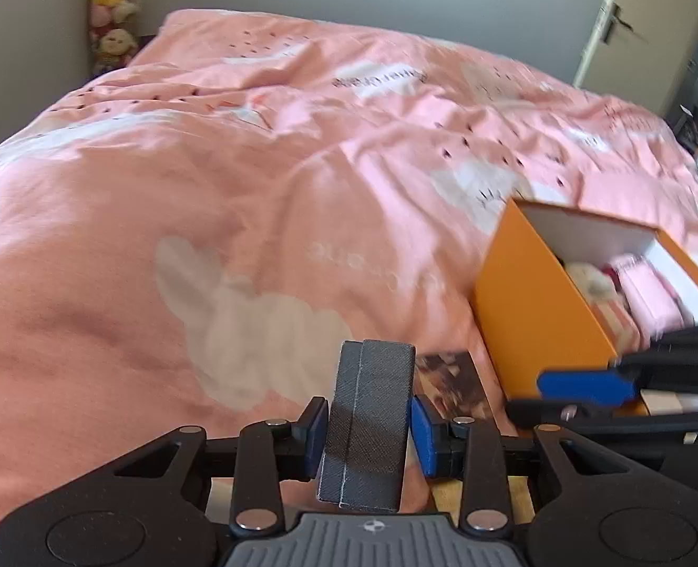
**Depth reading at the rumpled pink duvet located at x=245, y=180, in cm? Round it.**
~34 centimetres.

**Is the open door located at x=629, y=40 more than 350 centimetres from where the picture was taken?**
Nope.

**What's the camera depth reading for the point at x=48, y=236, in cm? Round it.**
~15 centimetres.

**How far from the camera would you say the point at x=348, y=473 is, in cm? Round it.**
~13 centimetres.

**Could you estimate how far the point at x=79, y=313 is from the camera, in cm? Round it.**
~15 centimetres.

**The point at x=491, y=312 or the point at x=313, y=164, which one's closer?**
The point at x=491, y=312.

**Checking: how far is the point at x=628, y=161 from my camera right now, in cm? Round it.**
~73 centimetres.

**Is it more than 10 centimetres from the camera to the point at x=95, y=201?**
Yep.

